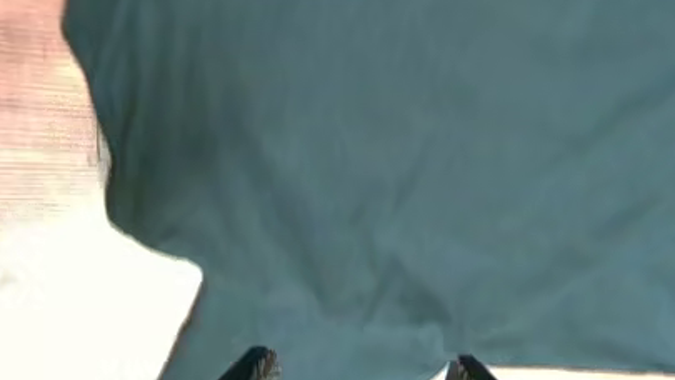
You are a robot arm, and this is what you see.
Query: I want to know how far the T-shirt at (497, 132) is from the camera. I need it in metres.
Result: 0.315m.
